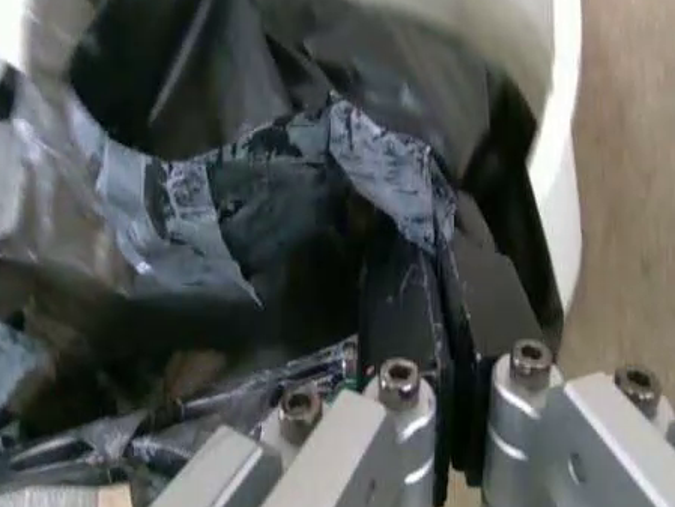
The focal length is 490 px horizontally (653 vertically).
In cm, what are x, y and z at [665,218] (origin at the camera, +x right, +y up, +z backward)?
(27.2, 2.1, -38.5)

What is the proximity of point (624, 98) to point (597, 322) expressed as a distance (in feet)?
0.517

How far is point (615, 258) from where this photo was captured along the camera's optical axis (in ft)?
1.314

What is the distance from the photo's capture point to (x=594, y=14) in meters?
0.455

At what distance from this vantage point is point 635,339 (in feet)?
1.248

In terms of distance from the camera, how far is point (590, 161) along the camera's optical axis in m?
0.430

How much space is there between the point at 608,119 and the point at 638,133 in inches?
1.09

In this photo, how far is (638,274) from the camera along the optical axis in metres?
0.388

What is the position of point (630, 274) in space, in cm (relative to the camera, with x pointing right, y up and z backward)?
(24.5, -1.3, -39.1)

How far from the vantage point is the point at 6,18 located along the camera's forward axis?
694 mm

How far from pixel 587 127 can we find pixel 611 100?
27 mm

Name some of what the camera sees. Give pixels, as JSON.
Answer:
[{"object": "trash bin", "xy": [547, 59]}, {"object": "garbage bag", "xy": [284, 179]}]

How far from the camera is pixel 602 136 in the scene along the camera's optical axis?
0.429m

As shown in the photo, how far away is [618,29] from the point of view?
1.443 feet
